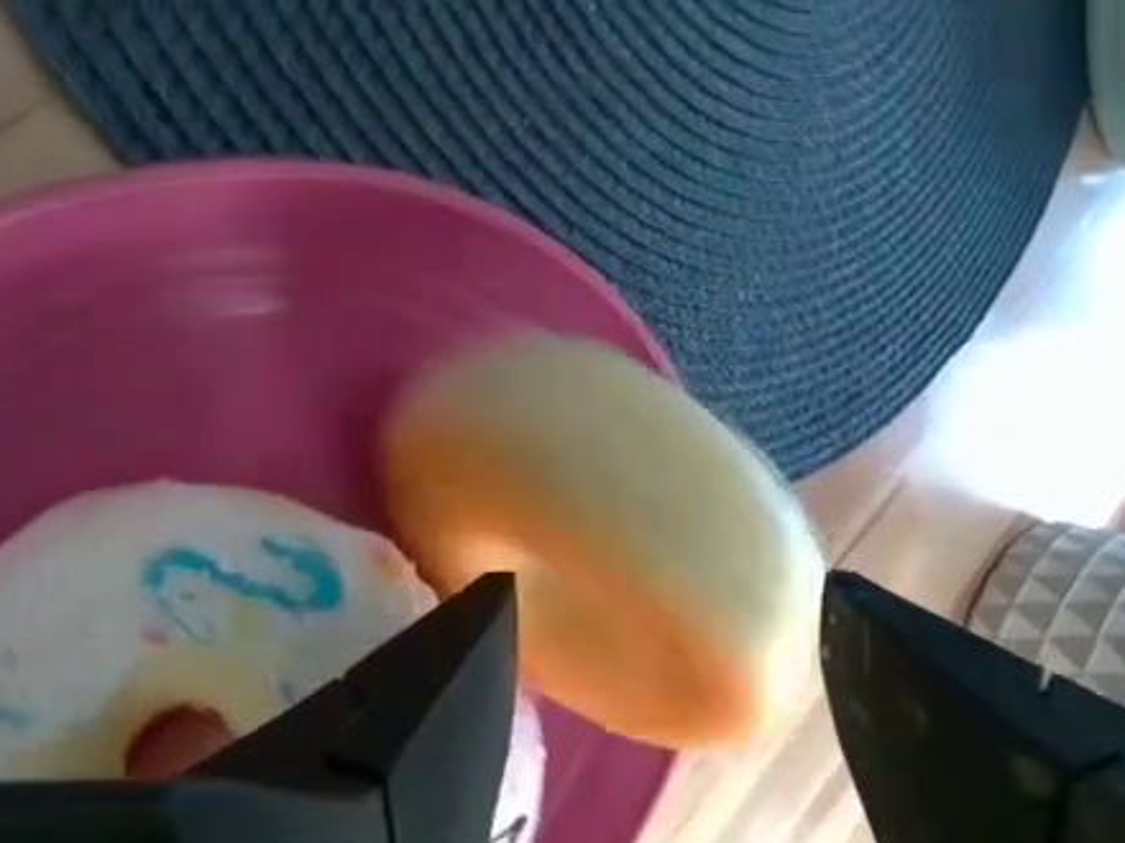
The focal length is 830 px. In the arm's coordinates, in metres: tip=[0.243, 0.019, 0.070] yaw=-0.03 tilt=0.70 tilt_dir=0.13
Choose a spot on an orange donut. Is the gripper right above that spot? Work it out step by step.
Orange donut: pixel (571, 481)
Going straight down, the gripper lands at: (611, 572)
Offset right in the image: about 0.000 m
Offset up in the image: about 0.012 m
Image right, in the arm's axes = (cos(yaw), sin(yaw)) = (cos(-0.03), sin(-0.03)) = (1.000, -0.030)
Image up, in the arm's axes = (-sin(yaw), cos(yaw)) = (0.030, 1.000)
Move = offset right * image right + offset up * image up = 0.000 * (1.000, -0.030) + 0.012 * (0.030, 1.000) = (0.000, 0.012) m
New position = tip + move = (0.243, 0.019) + (0.000, 0.012) = (0.243, 0.031) m
Length of the move = sqrt(0.000^2 + 0.012^2) = 0.012 m
Lined up (within 0.02 m)? 0.012 < 0.02, so yes
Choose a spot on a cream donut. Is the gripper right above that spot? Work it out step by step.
Cream donut: pixel (180, 596)
Going straight down, the gripper lands at: (611, 572)
Offset right in the image: about -0.052 m
Offset up in the image: about 0.003 m
Image right, in the arm's axes = (cos(yaw), sin(yaw)) = (cos(-0.03), sin(-0.03)) = (1.000, -0.030)
Image up, in the arm's axes = (-sin(yaw), cos(yaw)) = (0.030, 1.000)
Move = offset right * image right + offset up * image up = -0.052 * (1.000, -0.030) + 0.003 * (0.030, 1.000) = (-0.052, 0.005) m
New position = tip + move = (0.243, 0.019) + (-0.052, 0.005) = (0.191, 0.024) m
Length of the move = sqrt((-0.052)^2 + 0.005^2) = 0.052 m
Lined up (within 0.02 m)? 0.052 >= 0.02, so no
